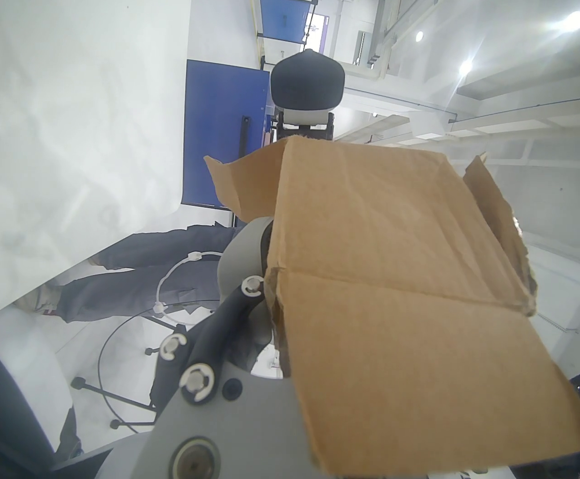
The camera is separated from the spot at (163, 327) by 1.92 m.
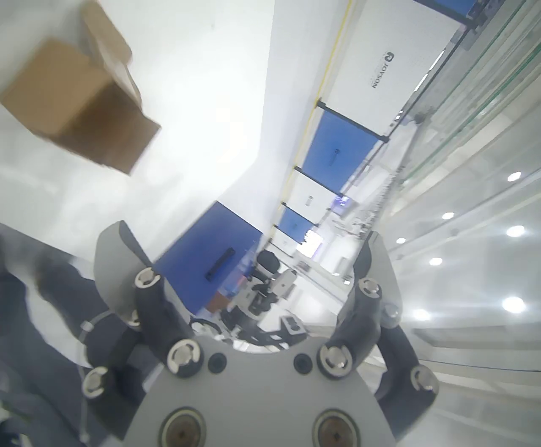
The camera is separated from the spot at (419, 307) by 4.95 m.
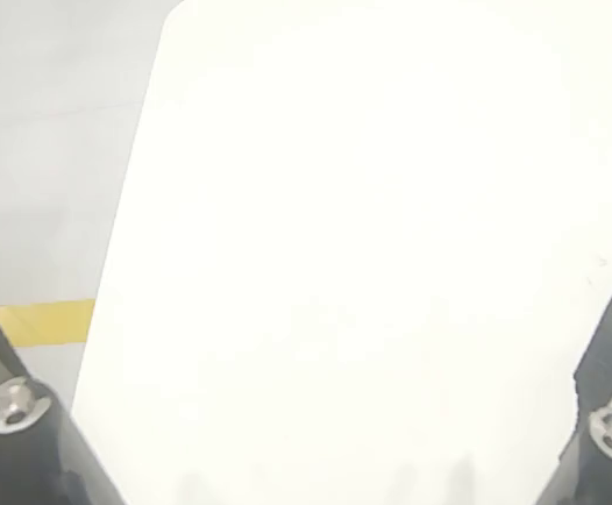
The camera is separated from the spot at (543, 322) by 0.29 m.
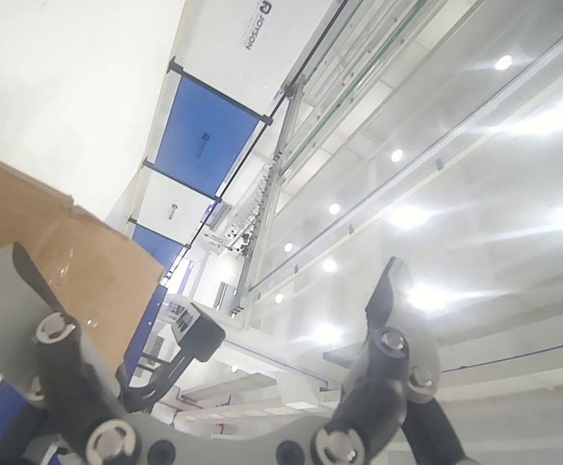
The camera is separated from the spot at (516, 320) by 4.47 m.
